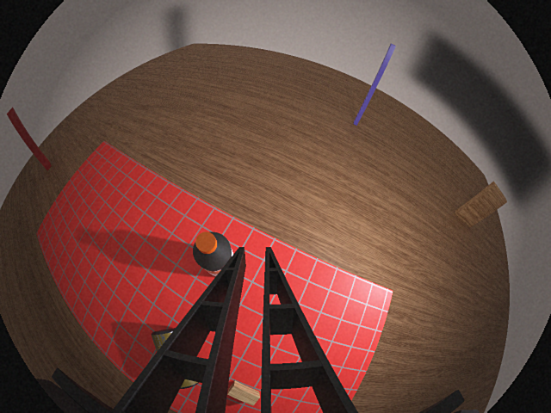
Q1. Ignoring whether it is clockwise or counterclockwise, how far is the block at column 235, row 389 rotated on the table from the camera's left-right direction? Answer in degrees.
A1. Roughly 30°.

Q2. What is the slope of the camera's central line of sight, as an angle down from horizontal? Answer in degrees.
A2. Roughly 60°.

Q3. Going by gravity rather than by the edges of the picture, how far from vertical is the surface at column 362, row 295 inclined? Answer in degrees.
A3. Roughly 90°.

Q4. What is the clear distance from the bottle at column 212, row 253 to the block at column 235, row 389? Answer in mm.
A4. Roughly 237 mm.

